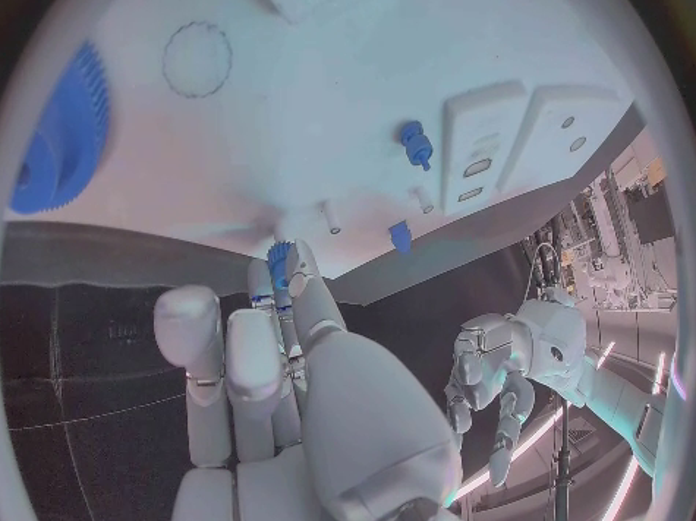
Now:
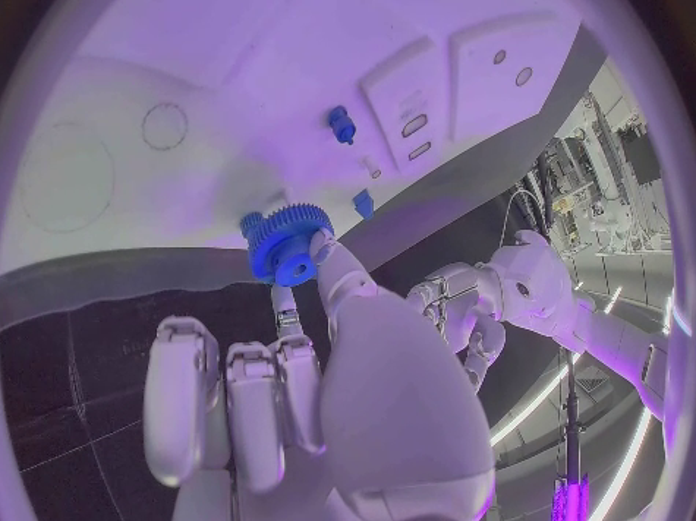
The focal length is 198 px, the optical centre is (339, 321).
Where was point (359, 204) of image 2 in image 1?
[396, 234]
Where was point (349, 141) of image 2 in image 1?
[424, 164]
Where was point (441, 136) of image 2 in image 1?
[492, 184]
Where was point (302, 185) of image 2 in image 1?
[346, 201]
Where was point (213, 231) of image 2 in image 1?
[229, 232]
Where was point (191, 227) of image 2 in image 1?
[202, 221]
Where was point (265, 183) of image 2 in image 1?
[307, 188]
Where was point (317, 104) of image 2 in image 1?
[394, 112]
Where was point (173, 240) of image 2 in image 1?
[177, 232]
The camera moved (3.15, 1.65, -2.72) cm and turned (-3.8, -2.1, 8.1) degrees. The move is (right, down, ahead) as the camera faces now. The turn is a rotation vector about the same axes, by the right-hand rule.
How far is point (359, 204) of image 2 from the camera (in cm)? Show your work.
Same point in image 1: (396, 234)
Lens distortion: too large to triangulate
Depth by eye ≈ 21.3 cm
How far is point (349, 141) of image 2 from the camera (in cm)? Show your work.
Same point in image 1: (424, 164)
Lens distortion: too large to triangulate
Depth by eye ≈ 11.1 cm
